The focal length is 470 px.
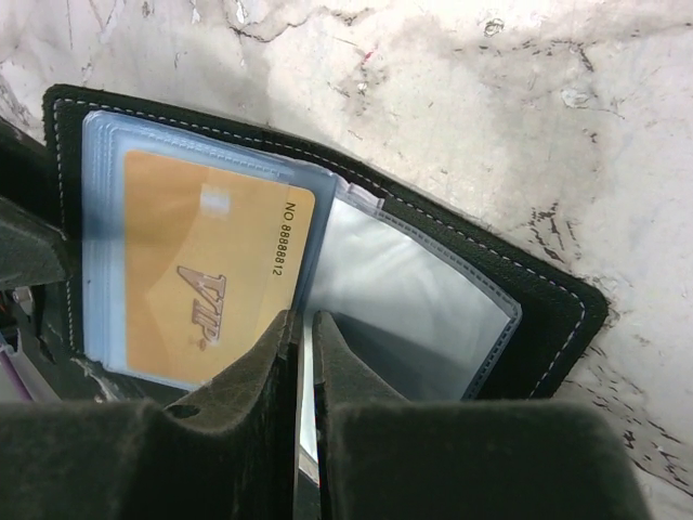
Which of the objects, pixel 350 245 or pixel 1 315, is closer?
pixel 350 245

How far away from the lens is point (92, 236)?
14.1 cm

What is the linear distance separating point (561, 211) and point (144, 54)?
0.164m

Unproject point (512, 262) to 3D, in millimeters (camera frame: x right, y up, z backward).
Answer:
(38, -1, -110)

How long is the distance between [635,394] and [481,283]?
4.0 centimetres

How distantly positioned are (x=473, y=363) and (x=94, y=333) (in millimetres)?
127

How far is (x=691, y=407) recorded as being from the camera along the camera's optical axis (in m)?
0.098

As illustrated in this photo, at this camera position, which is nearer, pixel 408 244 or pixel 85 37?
pixel 408 244

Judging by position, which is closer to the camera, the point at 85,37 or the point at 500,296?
the point at 500,296

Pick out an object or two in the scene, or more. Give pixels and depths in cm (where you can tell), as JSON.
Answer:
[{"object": "gold card", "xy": [199, 272], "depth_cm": 14.6}, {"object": "thin pale card", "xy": [301, 410]}]

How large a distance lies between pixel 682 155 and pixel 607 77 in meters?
0.020

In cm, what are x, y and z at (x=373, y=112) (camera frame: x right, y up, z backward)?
(0.7, 3.9, -12.6)

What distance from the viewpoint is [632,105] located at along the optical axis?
92mm

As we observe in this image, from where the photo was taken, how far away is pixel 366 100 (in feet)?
0.414

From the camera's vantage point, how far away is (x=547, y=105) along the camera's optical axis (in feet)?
0.330

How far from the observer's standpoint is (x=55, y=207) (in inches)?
5.49

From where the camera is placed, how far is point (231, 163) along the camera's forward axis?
0.128 metres

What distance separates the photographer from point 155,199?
0.135 m
